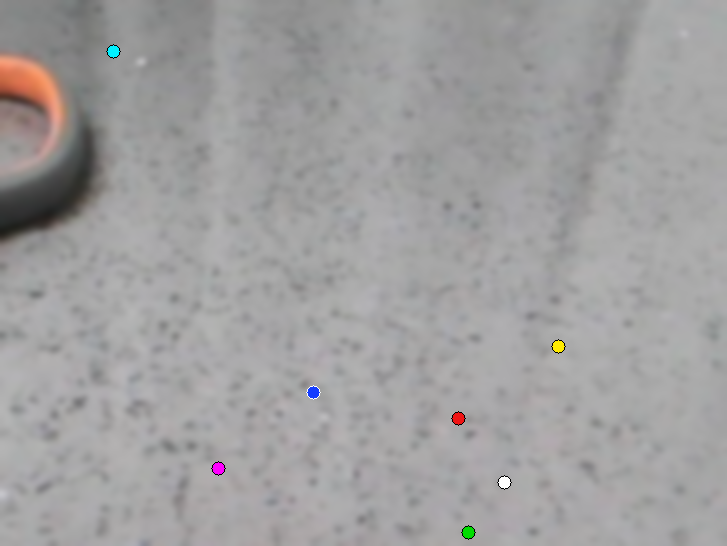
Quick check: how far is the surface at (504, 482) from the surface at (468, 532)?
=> approx 0.5 inches
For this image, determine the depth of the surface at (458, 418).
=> Looks like 7.3 inches.
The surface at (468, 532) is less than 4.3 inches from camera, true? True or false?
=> false
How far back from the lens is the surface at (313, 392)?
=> Roughly 7.4 inches.
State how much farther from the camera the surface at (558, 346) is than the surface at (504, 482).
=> Around 1.3 inches deeper.
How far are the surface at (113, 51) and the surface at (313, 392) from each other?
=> About 5.9 inches apart.
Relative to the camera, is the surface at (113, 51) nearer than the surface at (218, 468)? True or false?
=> false
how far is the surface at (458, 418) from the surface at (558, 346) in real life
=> 1.2 inches or so.
